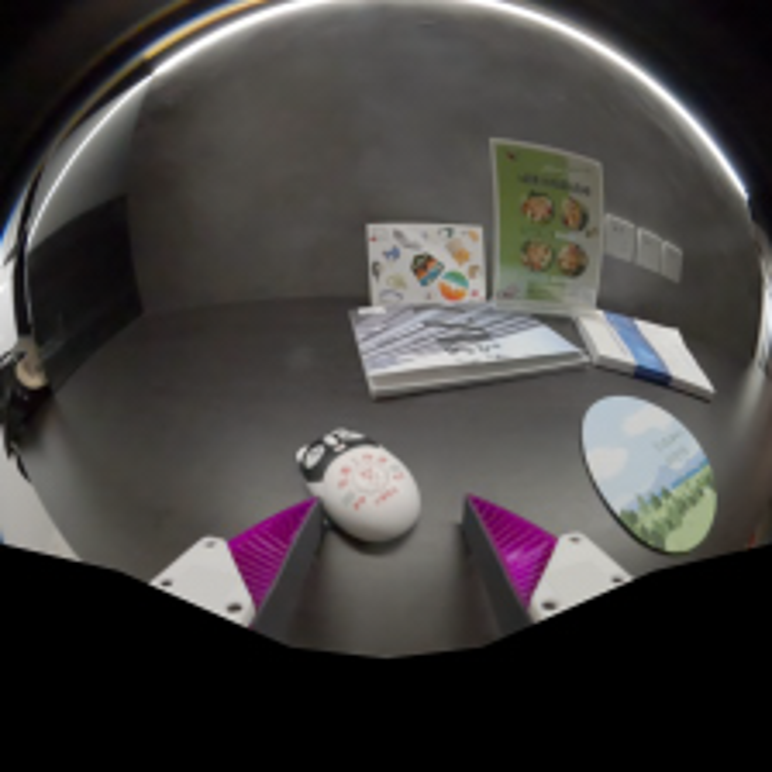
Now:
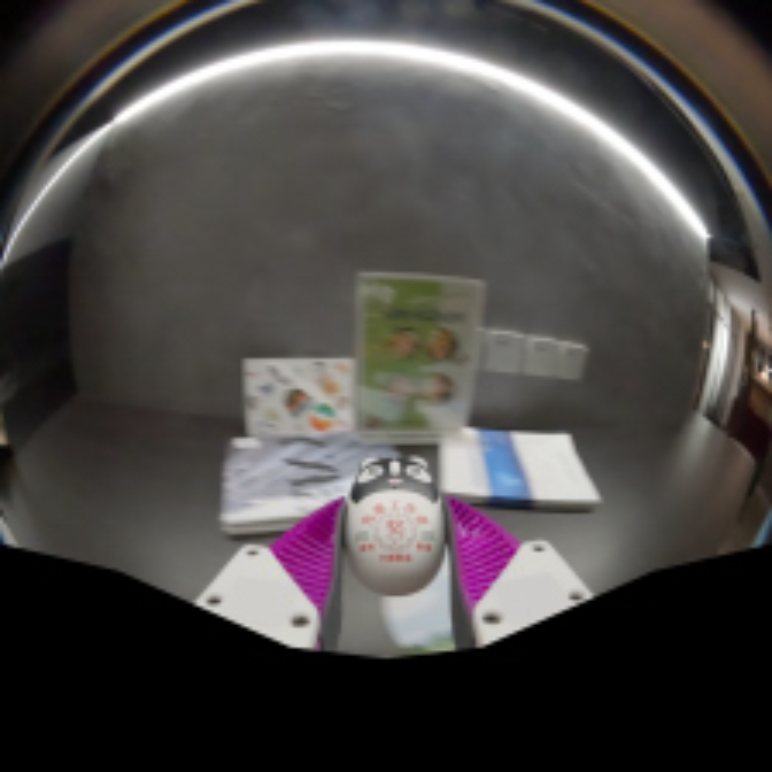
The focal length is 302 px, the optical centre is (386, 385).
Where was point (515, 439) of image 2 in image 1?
[637, 325]
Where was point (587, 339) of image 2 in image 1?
[682, 244]
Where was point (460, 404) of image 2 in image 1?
[592, 279]
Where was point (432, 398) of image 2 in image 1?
[567, 267]
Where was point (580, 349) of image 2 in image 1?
[677, 252]
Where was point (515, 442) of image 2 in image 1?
[638, 327]
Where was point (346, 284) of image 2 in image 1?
[470, 155]
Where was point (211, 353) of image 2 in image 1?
[321, 227]
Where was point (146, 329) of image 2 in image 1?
[237, 216]
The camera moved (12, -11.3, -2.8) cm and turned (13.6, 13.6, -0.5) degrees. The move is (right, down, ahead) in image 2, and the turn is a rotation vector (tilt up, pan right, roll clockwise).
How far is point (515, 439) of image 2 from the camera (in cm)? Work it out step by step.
Same point in image 1: (637, 325)
Lens distortion: too large to triangulate
Estimated depth ≈ 59.2 cm
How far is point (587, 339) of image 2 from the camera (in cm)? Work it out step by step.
Same point in image 1: (682, 244)
Lens distortion: too large to triangulate
Estimated depth ≈ 62.9 cm
